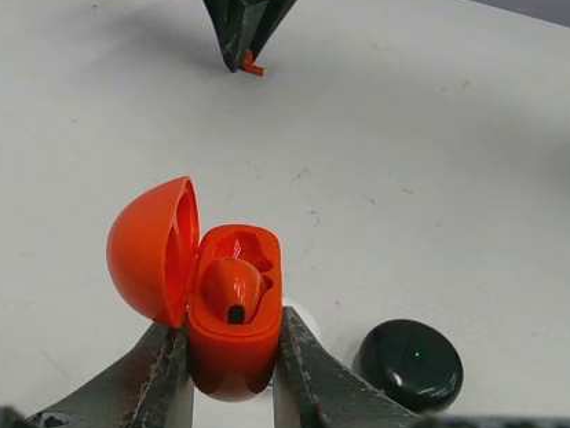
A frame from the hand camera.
Quick sanity check: the surface at (x=2, y=231) more than 17 inches out from the camera? True or false?
Answer: false
how far the surface at (x=306, y=76) from the surface at (x=205, y=17)
(in inches) Round it.
Answer: 5 inches
what depth is the surface at (x=244, y=41) at
(in inches) Round it.
Answer: 17 inches
For this image, determine the depth of the surface at (x=95, y=304). (in inches) Round it.
Answer: 11 inches
If you stretched a string from the surface at (x=231, y=333) straight to the surface at (x=244, y=41), how long would it be? (in inches) Round it.
Answer: 15 inches
In this image, which is closer: the surface at (x=306, y=76) or the surface at (x=231, y=333)?
Answer: the surface at (x=231, y=333)
How far does the surface at (x=207, y=274) lie from the point of view of this shot? (in inches) Round it.
Answer: 5 inches
